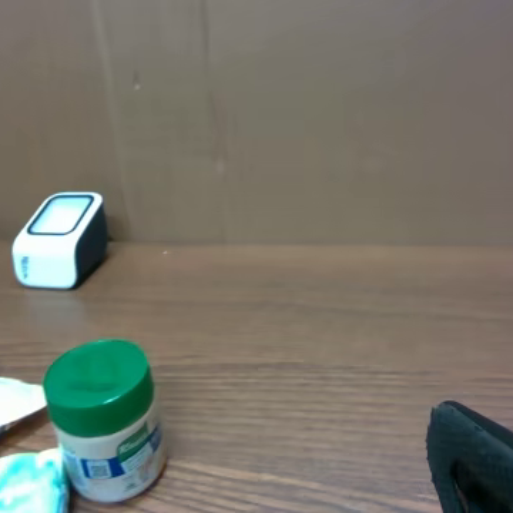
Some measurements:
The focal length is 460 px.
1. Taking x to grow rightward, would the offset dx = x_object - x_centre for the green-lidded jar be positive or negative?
negative
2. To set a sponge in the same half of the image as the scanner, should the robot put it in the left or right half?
left
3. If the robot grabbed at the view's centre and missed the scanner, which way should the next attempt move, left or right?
left
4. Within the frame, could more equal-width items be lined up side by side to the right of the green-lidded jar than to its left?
yes
